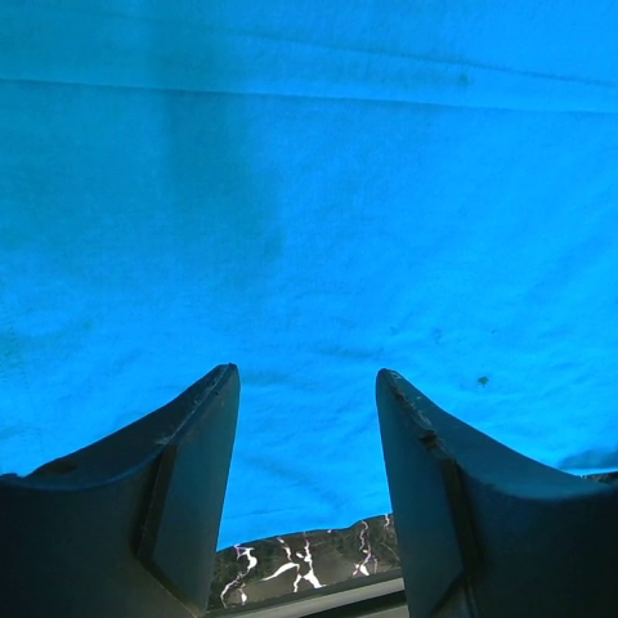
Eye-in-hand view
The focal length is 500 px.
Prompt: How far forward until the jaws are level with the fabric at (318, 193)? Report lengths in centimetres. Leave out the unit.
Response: 8.8

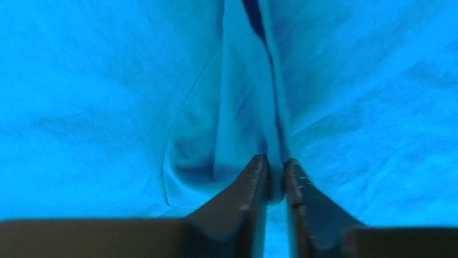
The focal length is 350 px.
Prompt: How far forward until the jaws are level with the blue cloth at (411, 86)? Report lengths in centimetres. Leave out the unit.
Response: 3.4

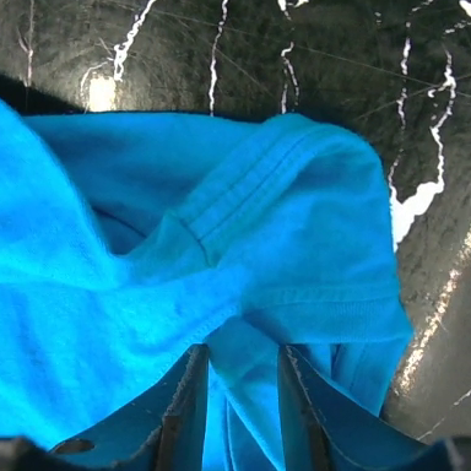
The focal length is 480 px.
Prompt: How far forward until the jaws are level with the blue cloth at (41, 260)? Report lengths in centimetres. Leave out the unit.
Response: 1.5

